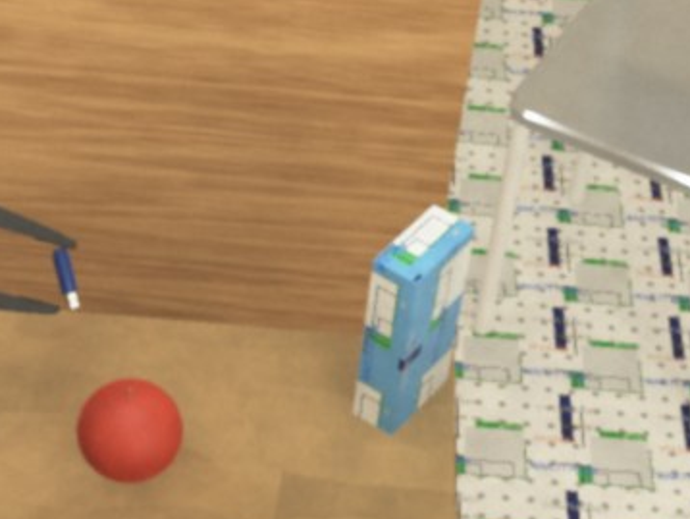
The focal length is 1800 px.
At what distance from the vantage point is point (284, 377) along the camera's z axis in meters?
1.52

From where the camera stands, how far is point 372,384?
1457 millimetres

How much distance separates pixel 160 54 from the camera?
68.79 inches

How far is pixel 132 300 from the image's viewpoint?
1.98 meters

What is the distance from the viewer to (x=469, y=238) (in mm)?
1410

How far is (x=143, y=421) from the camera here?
137.5cm

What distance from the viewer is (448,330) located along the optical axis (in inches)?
58.00

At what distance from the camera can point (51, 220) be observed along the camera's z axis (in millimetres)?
1902
